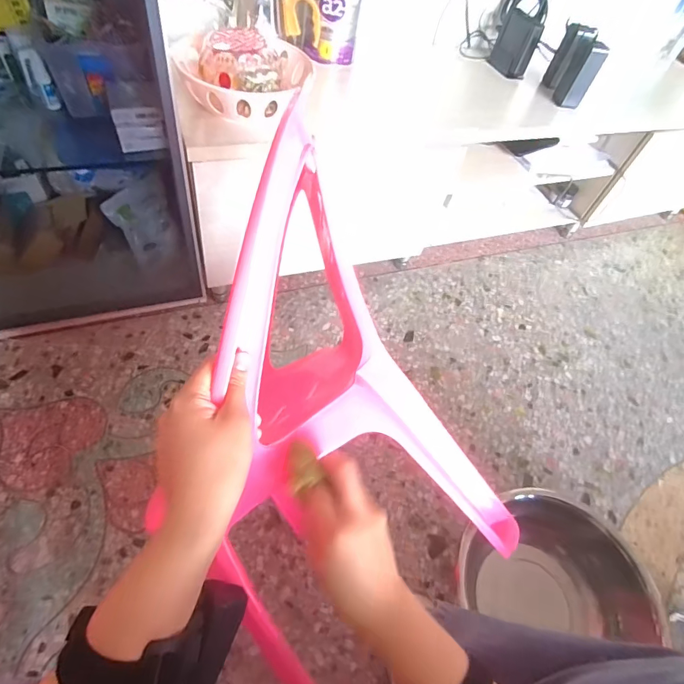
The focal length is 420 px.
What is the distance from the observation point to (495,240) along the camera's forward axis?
1293 millimetres

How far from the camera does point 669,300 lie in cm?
125.6

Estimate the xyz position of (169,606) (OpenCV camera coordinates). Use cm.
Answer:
(-10.5, 16.1, 25.4)

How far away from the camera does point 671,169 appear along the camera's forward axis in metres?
1.446

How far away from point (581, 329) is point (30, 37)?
1.320 meters

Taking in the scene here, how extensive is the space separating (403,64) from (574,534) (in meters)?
1.121

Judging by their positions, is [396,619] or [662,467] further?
[662,467]

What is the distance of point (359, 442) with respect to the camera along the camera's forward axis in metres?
0.865

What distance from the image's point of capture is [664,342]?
1.151 meters

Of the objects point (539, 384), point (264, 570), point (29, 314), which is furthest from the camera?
point (539, 384)

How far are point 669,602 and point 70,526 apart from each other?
1084 millimetres

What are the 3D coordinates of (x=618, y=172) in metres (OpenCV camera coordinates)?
(0.753, -0.463, 1.134)

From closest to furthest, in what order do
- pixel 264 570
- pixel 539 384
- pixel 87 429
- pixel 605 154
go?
pixel 264 570, pixel 87 429, pixel 539 384, pixel 605 154

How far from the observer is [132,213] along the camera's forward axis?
86.9cm

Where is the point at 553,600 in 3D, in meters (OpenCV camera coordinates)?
(0.378, 0.462, 0.742)

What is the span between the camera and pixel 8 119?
30.89 inches

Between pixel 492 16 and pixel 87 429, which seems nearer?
pixel 87 429

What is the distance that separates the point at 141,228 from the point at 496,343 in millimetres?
886

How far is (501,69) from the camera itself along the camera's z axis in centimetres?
102.3

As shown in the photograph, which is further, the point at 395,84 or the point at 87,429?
the point at 395,84

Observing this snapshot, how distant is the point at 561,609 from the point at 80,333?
1.090 meters

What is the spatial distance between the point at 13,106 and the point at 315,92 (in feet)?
1.986

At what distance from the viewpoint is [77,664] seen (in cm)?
23.6
